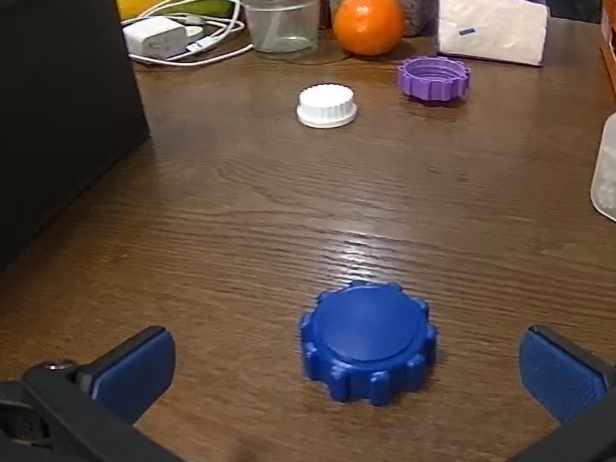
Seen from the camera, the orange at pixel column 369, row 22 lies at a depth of 46.7 centimetres.
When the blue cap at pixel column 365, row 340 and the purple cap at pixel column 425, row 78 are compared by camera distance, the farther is the purple cap.
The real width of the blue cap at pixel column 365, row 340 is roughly 5.3 centimetres.
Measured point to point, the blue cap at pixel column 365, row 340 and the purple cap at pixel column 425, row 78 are 24.7 centimetres apart.
